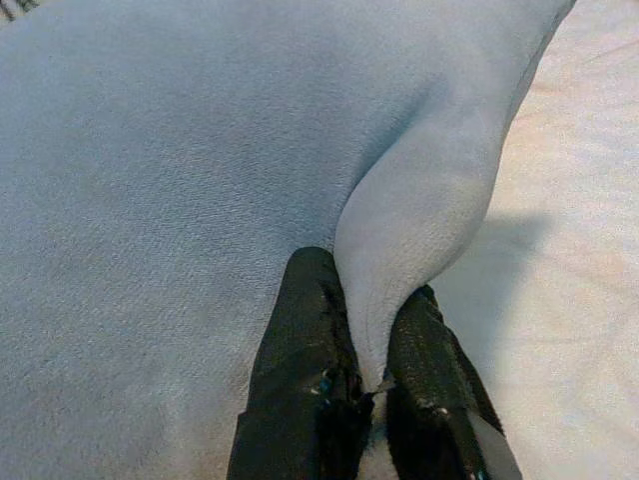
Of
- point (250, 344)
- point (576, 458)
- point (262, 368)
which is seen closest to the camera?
point (262, 368)

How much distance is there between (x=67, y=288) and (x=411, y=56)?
0.352 ft

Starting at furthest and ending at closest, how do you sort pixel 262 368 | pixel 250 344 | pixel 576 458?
pixel 576 458 > pixel 250 344 > pixel 262 368

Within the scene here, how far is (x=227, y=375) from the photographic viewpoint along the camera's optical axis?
87 mm

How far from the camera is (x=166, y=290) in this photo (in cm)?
9.1

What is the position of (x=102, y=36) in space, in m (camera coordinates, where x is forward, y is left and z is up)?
(0.109, 0.059, 0.055)

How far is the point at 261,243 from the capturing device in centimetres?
9.9

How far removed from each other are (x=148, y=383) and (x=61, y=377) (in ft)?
0.057

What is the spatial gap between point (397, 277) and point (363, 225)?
2.1cm

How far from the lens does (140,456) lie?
8.1 cm

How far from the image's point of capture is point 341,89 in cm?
10.8

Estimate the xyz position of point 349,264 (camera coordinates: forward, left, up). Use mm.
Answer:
(81, -6, -5)

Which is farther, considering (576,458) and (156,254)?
(576,458)

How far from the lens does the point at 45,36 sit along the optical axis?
0.113 m

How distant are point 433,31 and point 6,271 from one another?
0.129m

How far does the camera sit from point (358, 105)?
0.108m

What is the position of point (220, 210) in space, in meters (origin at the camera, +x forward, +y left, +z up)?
(0.098, 0.024, 0.007)

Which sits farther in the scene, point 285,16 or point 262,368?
point 285,16

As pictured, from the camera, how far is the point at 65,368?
84 millimetres

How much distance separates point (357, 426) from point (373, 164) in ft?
0.218

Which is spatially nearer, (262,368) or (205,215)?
(262,368)

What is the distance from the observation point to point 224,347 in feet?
0.292

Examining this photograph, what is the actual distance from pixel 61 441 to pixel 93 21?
0.346 ft
